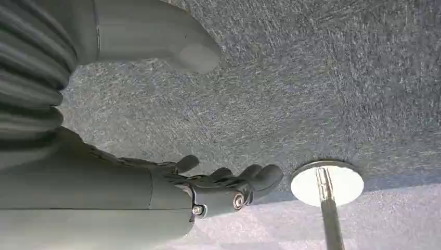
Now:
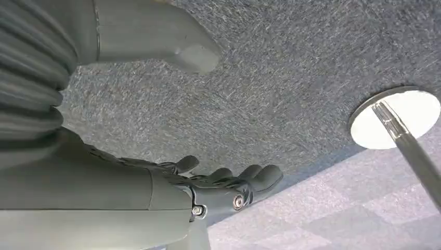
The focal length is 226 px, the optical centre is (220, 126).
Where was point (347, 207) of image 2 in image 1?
[265, 240]
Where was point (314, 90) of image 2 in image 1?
[276, 138]
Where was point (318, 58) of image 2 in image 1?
[288, 113]
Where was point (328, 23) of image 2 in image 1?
[307, 91]
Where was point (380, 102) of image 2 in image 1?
[323, 168]
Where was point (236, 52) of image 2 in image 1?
[222, 80]
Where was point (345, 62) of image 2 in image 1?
[308, 126]
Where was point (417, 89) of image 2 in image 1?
[352, 169]
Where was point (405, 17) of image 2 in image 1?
[363, 112]
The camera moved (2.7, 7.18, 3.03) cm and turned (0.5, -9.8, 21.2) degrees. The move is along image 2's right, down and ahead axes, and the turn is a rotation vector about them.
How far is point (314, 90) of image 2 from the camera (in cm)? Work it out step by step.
Match in image 1: (276, 138)
Lens distortion: small
With the camera's turn undone = (276, 138) rotated by (-0.5, 9.8, -21.2) degrees = (319, 111)
Shift in y = 111 - 90 = 21 px
Pixels from centre = 111 - 126 = -15 px
Depth = (focal length * move down - pixels from centre * move ahead) / shift = (226 * 7.18 - (-15) * 3.03) / 21 = (1622.68 - (-45.45)) / 21 = 1668.13 / 21 = 79.4 cm
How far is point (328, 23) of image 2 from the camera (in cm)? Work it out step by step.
Match in image 1: (307, 91)
Lens distortion: small
With the camera's turn undone = (307, 91) rotated by (-0.5, 9.8, -21.2) degrees = (333, 52)
Shift in y = 52 - 23 = 29 px
Pixels from centre = 52 - 126 = -74 px
Depth = (focal length * move down - pixels from centre * move ahead) / shift = (226 * 7.18 - (-74) * 3.03) / 29 = (1622.68 - (-224.22)) / 29 = 1846.9 / 29 = 63.7 cm
